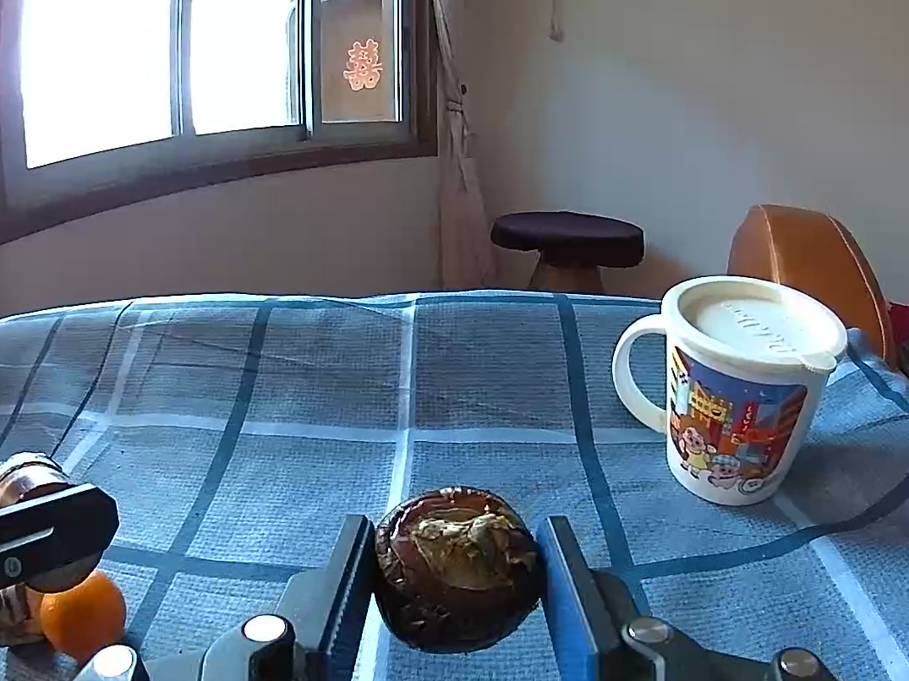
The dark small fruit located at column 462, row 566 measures 3.5 centimetres across.
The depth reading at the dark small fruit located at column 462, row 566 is 10.2 centimetres.
